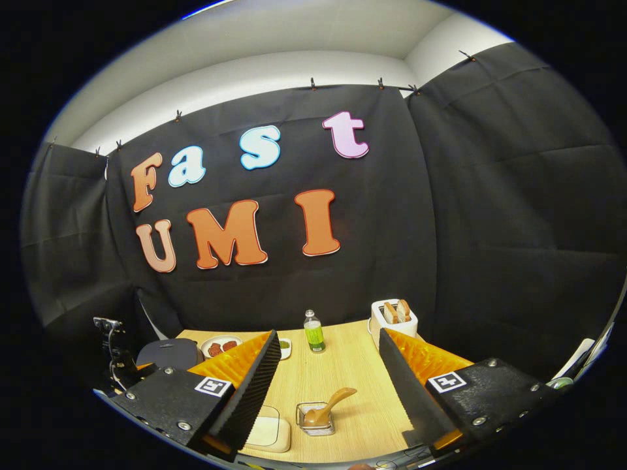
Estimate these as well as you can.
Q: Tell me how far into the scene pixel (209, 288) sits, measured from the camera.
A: Approximately 910 mm
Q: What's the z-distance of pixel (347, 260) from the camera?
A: Approximately 892 mm
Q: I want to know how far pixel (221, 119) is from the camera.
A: Approximately 831 mm
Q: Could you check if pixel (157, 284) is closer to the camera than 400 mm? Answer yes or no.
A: No
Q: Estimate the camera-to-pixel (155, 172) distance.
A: Approximately 847 mm
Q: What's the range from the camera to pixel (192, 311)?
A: Approximately 936 mm
